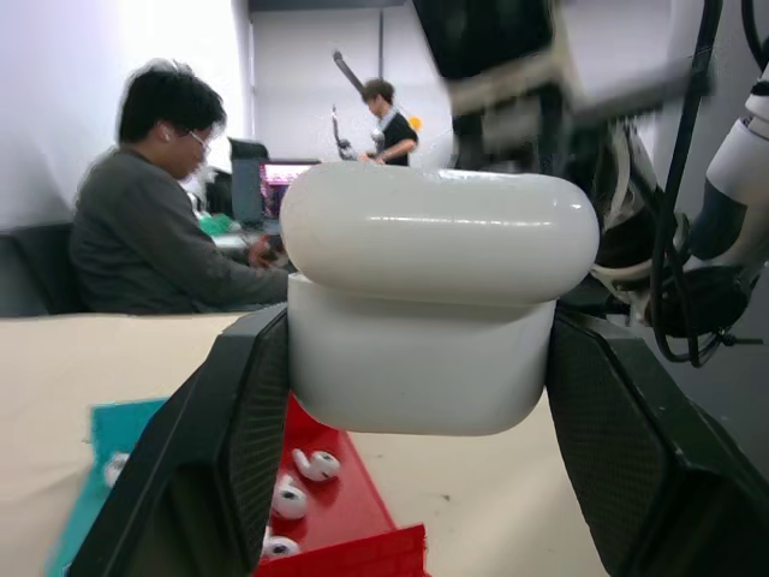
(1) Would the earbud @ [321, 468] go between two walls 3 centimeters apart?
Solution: Yes
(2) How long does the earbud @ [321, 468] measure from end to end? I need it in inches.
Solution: ~1.1 inches
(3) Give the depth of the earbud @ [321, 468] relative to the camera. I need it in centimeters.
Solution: ~28.5 centimeters
